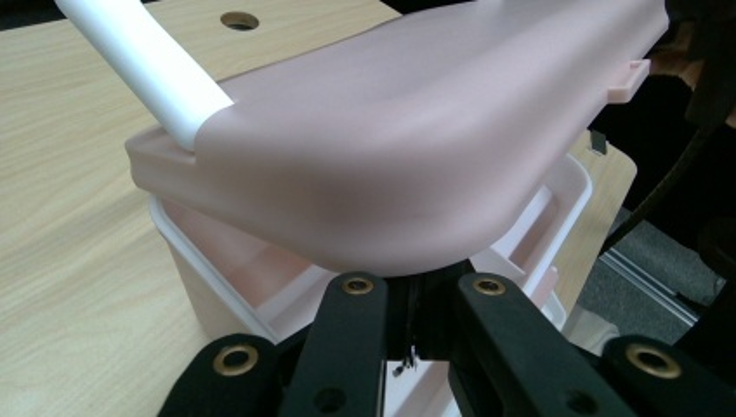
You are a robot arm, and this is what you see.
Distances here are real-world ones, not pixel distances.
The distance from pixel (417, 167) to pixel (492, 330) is 3 centimetres.
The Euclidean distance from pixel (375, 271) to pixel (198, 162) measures 7 centimetres.
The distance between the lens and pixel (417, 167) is 8 centimetres.
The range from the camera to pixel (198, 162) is 11 centimetres.
